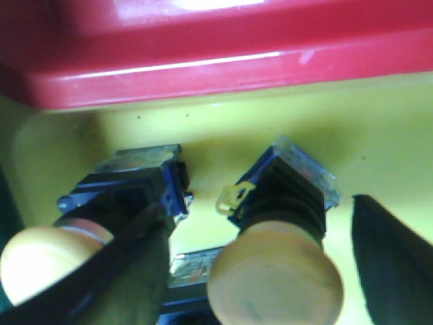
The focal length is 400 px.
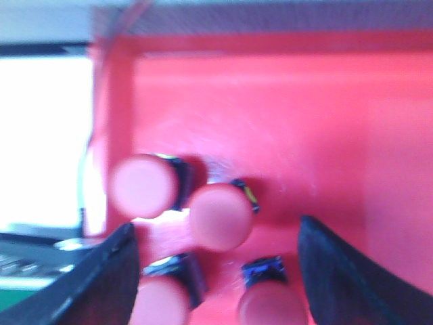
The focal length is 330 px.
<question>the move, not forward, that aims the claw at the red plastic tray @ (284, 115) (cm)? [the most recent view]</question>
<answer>right 5.0 centimetres; up 0.9 centimetres</answer>
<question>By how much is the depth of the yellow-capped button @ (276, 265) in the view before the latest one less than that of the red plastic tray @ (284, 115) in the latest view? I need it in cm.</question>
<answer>15.1 centimetres</answer>
